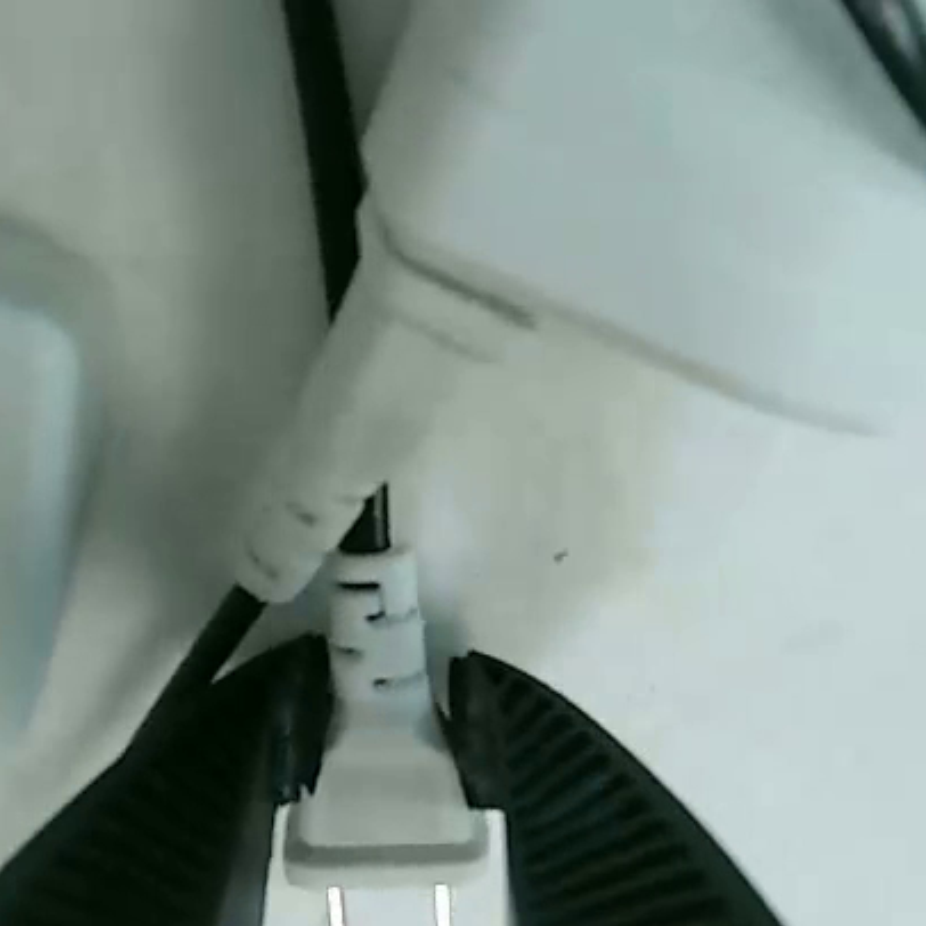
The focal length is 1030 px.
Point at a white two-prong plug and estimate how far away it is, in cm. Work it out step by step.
Location: (388, 822)
Endpoints: (386, 553), (386, 886)
Apparent size = 886 - 553 = 333 px
Physical size ≈ 3.8 cm
Distance from the camera = focal length * physical size / apparent size = 1030 * 3.8 / 333 = 11.8 cm
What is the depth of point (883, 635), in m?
0.132
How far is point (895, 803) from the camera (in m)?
0.144
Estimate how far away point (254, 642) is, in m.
0.123
